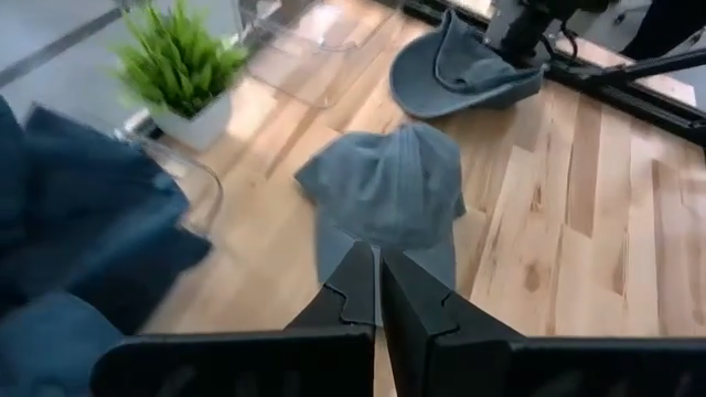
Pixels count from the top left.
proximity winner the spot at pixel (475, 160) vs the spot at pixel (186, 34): spot at pixel (186, 34)
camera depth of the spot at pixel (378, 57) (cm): 59
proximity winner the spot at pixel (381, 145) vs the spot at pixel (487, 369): spot at pixel (487, 369)
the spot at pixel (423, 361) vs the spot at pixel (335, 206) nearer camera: spot at pixel (423, 361)
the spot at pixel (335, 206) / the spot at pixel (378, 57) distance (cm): 32
